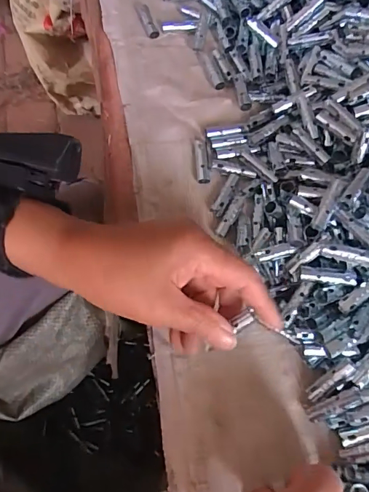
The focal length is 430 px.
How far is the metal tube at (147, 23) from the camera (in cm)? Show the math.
Endpoints: (138, 3), (156, 38)
Physical size ≈ 4.0 cm
Apparent size = √((156 - 138)² + (38 - 3)²) = 39 px
Depth = focal length · physical size / apparent size = 430 · 4.0 / 39 = 44.1 cm
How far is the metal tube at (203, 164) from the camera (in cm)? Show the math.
Endpoints: (200, 138), (203, 184)
Physical size ≈ 4.0 cm
Apparent size = √((203 - 200)² + (184 - 138)²) = 46 px
Depth = focal length · physical size / apparent size = 430 · 4.0 / 46 = 37.4 cm
